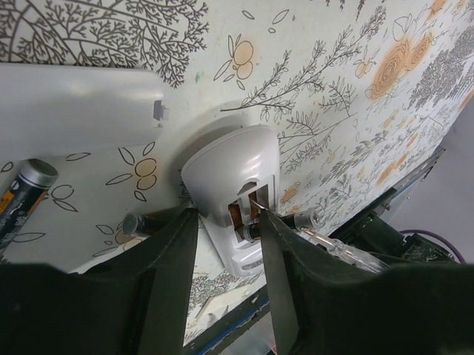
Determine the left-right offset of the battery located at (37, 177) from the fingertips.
left by 55mm
